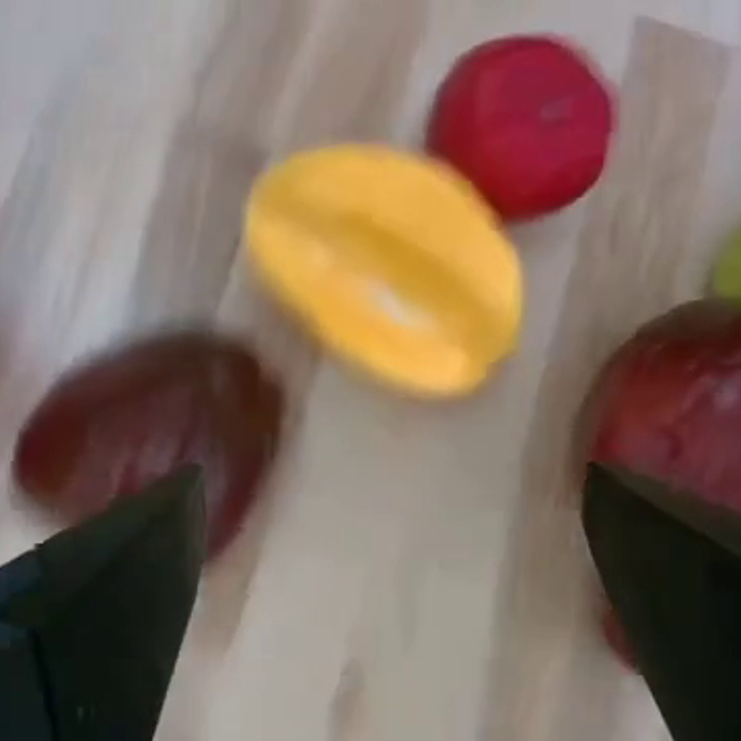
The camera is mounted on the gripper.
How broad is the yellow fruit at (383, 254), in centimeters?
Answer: 9.6 centimeters
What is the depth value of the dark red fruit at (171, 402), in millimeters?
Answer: 191 millimeters
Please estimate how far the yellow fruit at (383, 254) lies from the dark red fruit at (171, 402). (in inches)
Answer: 3.2 inches
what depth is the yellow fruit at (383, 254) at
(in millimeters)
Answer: 213 millimeters
